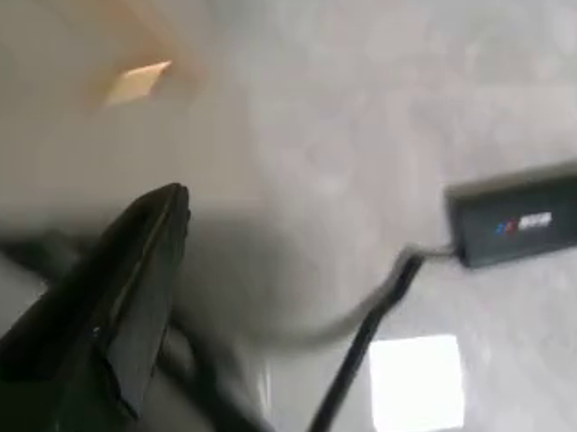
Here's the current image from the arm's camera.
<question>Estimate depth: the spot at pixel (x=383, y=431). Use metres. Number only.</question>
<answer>0.77</answer>
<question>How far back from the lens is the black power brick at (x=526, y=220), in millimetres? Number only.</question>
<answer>724</answer>
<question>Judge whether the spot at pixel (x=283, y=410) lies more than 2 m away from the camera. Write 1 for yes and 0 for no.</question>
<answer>0</answer>
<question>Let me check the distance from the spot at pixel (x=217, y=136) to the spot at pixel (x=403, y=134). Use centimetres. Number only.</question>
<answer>24</answer>
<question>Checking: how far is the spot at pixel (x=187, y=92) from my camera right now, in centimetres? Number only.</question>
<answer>79</answer>
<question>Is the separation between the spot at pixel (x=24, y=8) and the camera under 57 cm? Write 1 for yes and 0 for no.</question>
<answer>0</answer>
